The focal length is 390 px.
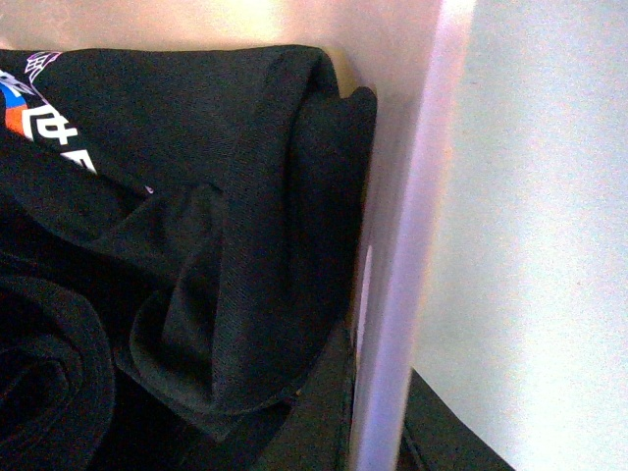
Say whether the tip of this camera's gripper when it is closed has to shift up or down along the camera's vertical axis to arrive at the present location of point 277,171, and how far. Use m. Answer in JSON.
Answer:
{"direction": "up", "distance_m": 0.043}

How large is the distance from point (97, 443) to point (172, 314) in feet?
0.228

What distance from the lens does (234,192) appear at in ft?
0.377

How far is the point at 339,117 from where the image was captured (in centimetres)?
12.3

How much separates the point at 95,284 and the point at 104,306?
0.015 meters

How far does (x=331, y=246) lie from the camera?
12.4 centimetres

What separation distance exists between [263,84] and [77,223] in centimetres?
13.1

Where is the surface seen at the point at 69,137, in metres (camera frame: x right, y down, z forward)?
(-0.126, -0.053, 0.200)

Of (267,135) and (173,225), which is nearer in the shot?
(267,135)

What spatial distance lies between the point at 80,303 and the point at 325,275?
131mm

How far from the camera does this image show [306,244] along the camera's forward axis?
122 millimetres

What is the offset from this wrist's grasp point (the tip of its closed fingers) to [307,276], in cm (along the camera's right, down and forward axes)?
(-1.0, -1.1, 2.1)

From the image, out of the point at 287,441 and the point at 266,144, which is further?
the point at 266,144

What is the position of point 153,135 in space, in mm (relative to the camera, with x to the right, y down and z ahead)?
(-72, -46, 173)

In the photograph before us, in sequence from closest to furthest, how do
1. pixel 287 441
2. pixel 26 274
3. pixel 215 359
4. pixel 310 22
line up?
pixel 287 441 → pixel 215 359 → pixel 310 22 → pixel 26 274

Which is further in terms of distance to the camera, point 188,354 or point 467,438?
point 188,354

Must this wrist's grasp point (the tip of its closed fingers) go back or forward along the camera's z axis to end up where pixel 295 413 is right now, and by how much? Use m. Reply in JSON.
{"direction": "back", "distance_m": 0.032}

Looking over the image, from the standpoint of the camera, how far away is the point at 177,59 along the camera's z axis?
0.162 metres

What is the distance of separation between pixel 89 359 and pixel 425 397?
6.66 inches

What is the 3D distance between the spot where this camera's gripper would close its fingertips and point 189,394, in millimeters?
69

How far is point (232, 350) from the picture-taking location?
10.7 centimetres

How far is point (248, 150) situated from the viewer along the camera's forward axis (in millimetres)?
119

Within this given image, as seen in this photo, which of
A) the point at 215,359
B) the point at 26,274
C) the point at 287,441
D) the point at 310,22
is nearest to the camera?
the point at 287,441

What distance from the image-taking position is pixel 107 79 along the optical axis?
0.556 ft

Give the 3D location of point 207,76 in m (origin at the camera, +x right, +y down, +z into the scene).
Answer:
(-0.042, -0.065, 0.154)

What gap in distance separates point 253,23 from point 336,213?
85mm

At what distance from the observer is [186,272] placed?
16.2 centimetres
